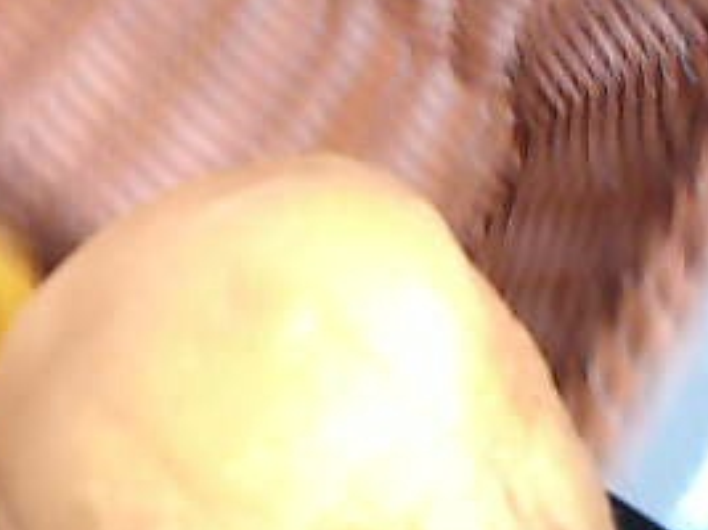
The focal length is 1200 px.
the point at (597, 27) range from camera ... 291 millimetres
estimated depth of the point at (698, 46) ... 278 millimetres
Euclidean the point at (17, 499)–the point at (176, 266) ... 22 millimetres
